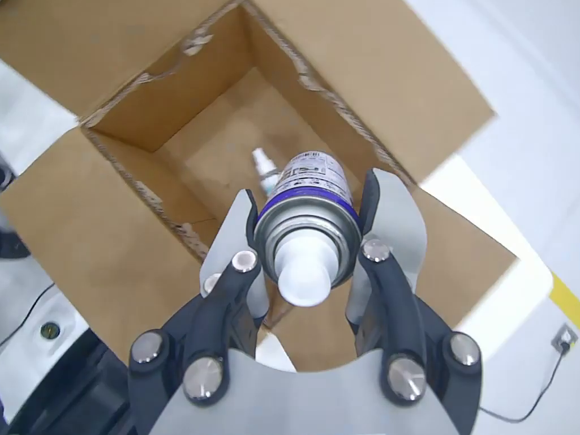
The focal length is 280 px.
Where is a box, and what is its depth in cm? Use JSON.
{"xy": [179, 70], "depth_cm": 33.4}
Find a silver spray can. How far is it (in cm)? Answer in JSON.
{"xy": [306, 236], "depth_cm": 9.9}
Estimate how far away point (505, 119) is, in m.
1.191
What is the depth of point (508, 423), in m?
1.086
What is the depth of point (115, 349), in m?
0.264
